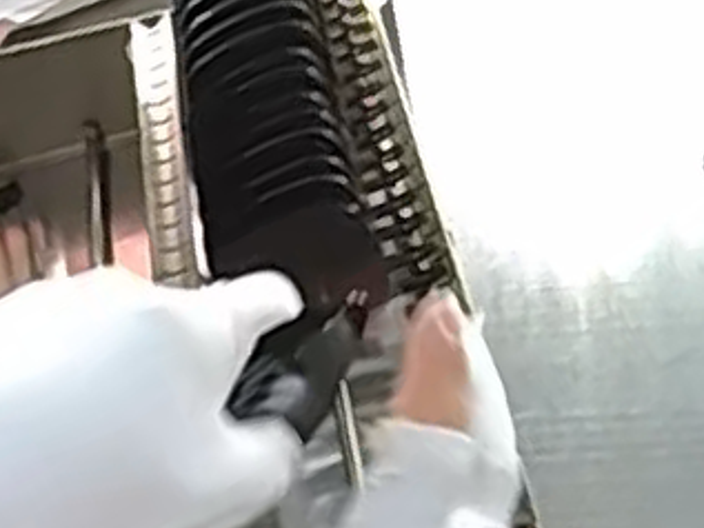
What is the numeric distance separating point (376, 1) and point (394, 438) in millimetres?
331

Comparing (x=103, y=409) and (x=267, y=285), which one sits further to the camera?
(x=267, y=285)

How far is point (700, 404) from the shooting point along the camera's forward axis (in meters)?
0.46

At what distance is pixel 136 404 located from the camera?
0.942ft

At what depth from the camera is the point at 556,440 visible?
0.45 metres

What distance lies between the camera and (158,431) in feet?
0.95

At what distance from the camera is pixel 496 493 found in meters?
0.31

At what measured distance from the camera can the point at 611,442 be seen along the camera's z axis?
45.3 centimetres

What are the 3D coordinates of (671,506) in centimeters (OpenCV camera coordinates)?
(10.6, 8.1, 43.2)

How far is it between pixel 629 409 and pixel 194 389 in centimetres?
21.1

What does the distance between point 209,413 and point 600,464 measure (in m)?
0.19

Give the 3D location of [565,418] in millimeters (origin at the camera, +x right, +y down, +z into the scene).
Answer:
(75, 54, 461)

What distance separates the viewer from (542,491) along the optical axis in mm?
441

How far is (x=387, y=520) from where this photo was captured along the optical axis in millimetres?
288

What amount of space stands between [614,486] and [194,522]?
193 mm

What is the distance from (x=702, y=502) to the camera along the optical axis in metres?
0.43

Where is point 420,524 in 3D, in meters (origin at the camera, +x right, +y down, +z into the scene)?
(0.015, 0.058, 0.290)
